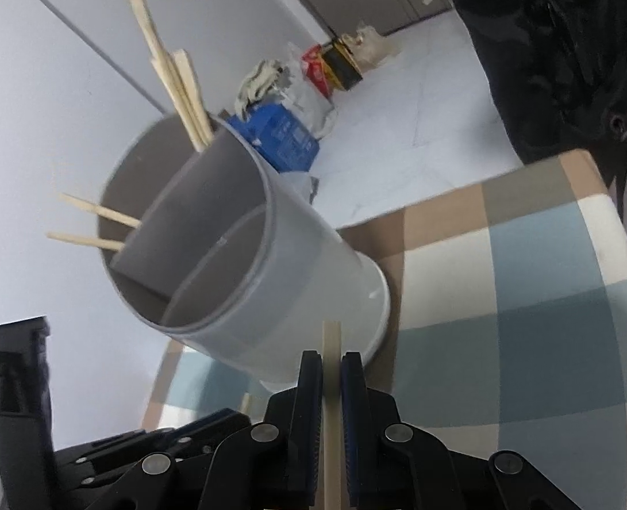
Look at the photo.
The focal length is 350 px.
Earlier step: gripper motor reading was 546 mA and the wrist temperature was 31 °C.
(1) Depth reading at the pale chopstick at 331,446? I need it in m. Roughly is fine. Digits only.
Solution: 0.11
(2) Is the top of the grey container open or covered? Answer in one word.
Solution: Open
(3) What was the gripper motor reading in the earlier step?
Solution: 546 mA
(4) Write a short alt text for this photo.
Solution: A robot gripper holds a pale wooden stick beside a grey divided container on a checked tablecloth.
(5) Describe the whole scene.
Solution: A black gripper grasps a thin pale stick over a table with a blue, brown and cream checked cloth. A grey divided container with several similar sticks in it stands on the table. Behind it, bags and other items, including something blue, sit on a pale floor by the wall.
